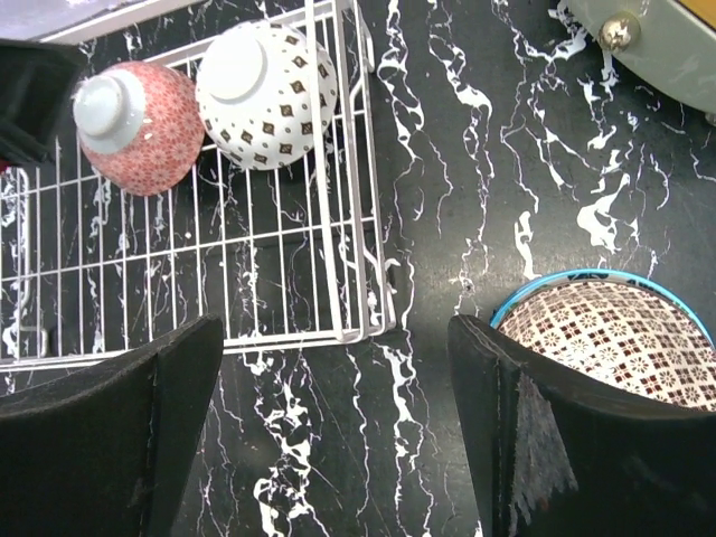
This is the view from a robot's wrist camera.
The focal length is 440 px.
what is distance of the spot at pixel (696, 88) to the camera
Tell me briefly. Approximately 26 cm.
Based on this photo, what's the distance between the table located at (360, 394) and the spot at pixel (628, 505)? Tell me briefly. Looks like 32 cm.
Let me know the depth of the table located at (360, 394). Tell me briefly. 37 cm, roughly.
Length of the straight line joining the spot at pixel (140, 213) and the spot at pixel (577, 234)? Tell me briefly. It comes to 41 cm.
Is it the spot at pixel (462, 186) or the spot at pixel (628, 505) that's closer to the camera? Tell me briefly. It's the spot at pixel (628, 505).
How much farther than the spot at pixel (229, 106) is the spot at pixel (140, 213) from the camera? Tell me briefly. 14 cm, approximately.
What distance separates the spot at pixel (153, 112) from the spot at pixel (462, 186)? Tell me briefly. I get 25 cm.
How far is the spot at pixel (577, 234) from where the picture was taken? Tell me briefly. It's roughly 33 cm from the lens.
